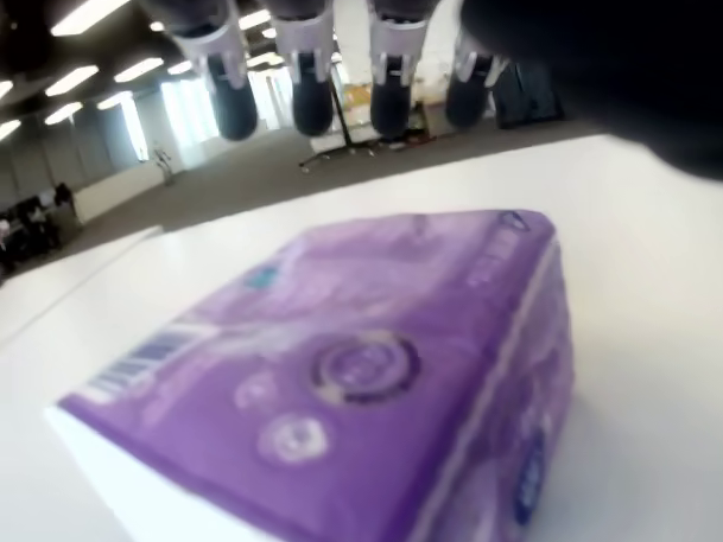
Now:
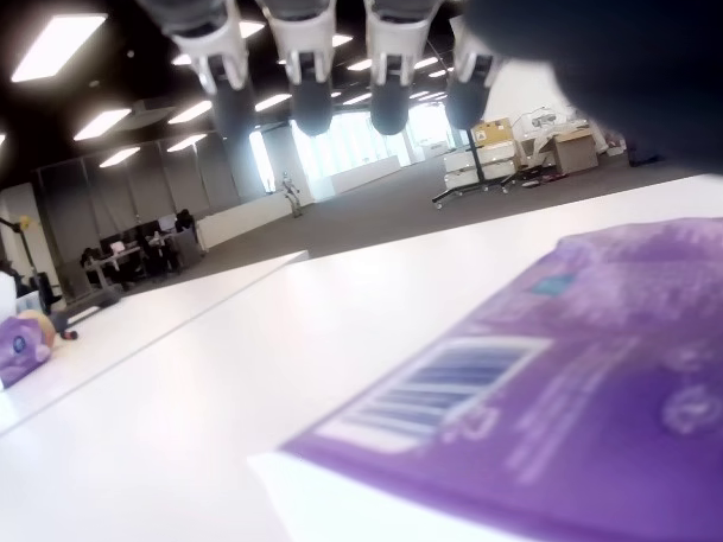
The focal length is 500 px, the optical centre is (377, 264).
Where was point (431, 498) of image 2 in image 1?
[106, 432]
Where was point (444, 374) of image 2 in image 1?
[147, 352]
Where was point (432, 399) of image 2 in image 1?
[132, 369]
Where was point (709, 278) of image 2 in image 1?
[373, 277]
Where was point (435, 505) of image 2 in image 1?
[106, 436]
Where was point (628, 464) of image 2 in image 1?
[199, 421]
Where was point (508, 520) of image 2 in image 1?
[132, 447]
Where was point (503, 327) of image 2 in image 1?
[204, 316]
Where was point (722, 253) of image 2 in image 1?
[408, 251]
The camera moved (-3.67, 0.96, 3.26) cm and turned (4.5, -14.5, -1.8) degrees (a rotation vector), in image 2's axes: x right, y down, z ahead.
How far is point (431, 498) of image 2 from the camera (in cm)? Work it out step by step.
In image 1: (106, 432)
Lens distortion: too large to triangulate
Depth ~ 5.1 cm
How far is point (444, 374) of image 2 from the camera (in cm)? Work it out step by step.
In image 1: (147, 352)
Lens distortion: too large to triangulate
Depth ~ 7.8 cm
